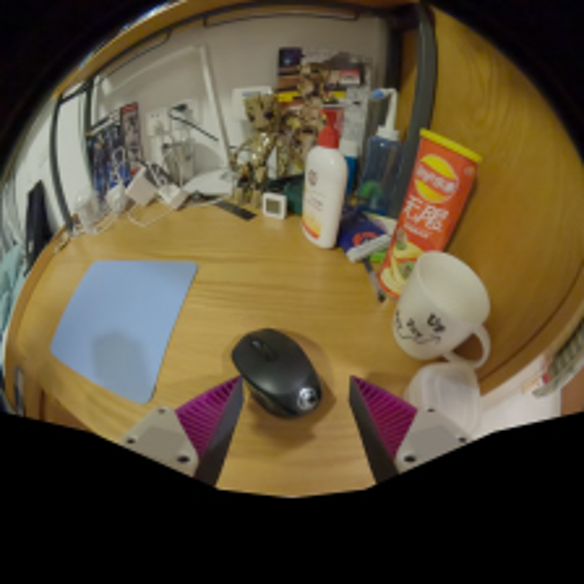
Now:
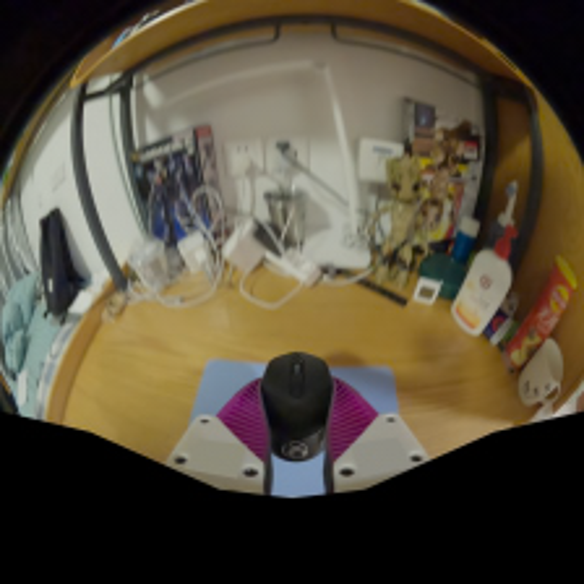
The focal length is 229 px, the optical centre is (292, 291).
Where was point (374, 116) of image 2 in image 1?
[253, 70]
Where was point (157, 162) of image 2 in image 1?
[99, 135]
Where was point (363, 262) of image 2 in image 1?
[229, 188]
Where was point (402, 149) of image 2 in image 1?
[270, 89]
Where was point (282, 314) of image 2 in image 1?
[148, 229]
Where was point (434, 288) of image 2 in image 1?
[279, 200]
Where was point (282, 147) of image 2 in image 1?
[179, 109]
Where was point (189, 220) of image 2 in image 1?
[115, 173]
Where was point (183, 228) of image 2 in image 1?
[113, 180]
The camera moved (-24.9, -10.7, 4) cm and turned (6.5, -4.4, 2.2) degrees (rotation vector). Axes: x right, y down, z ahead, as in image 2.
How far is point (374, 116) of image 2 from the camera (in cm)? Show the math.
Match in image 1: (253, 70)
Lens distortion: too large to triangulate
Depth by eye ~ 34.0 cm
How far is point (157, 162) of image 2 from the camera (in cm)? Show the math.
Match in image 1: (99, 135)
Lens distortion: too large to triangulate
Depth by eye ~ 36.6 cm
